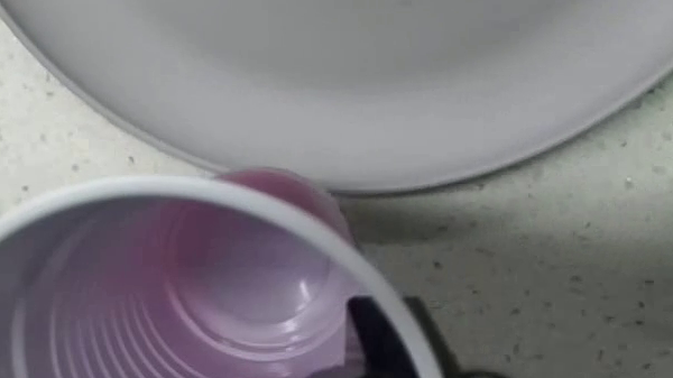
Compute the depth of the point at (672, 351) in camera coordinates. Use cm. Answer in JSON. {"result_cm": 30.9}
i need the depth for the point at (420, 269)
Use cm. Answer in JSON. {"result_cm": 30.0}
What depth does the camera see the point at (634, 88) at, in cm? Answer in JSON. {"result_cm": 26.1}
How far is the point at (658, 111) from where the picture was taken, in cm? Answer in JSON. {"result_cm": 28.1}
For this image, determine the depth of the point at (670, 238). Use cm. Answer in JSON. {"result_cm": 29.5}
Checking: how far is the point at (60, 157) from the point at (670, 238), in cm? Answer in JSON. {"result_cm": 21.4}
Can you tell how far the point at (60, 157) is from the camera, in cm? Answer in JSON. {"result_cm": 28.7}
